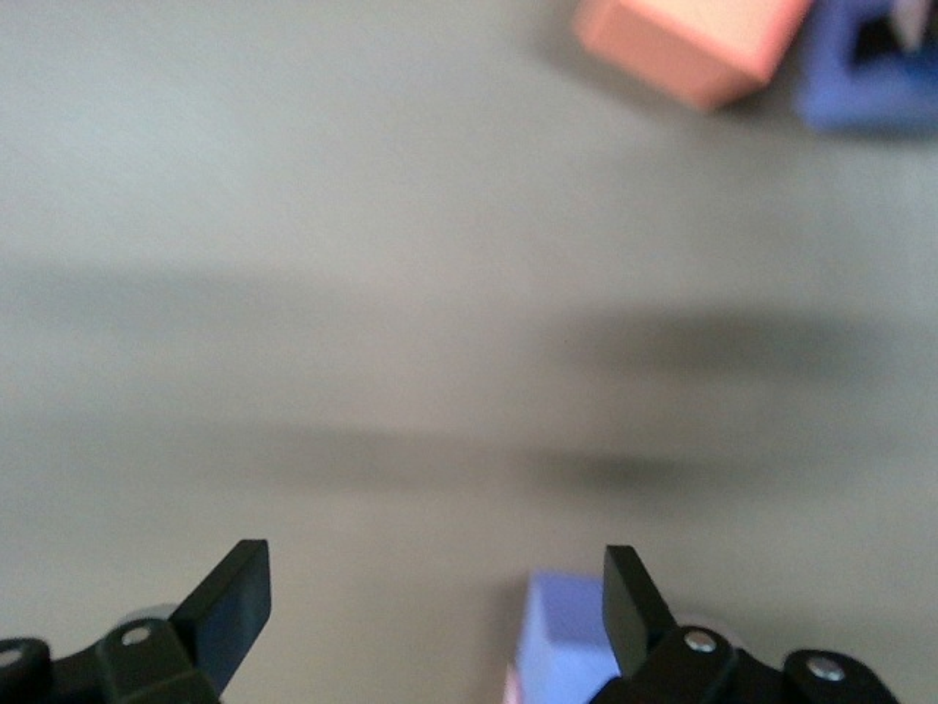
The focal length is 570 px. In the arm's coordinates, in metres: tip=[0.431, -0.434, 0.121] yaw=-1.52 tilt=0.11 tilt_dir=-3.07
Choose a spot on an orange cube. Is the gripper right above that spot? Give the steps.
Orange cube: at (708, 52)
Spot straight below the gripper: (452, 431)
Error right in the picture ~ 0.096 m
Error up in the picture ~ 0.157 m
Picture right, in the arm's axes = (cos(yaw), sin(yaw)) = (cos(-1.52), sin(-1.52)) = (0.051, -0.999)
Picture up, in the arm's axes = (-sin(yaw), cos(yaw)) = (0.999, 0.051)
Move = error right * picture right + error up * picture up = 0.096 * (0.051, -0.999) + 0.157 * (0.999, 0.051) = (0.162, -0.088) m
Target = tip + move = (0.431, -0.434) + (0.162, -0.088) = (0.593, -0.522) m
Distance to move = sqrt(0.162**2 + (-0.088)**2) = 0.184 m
Lined up (within 0.02 m)? 0.184 >= 0.02, so no
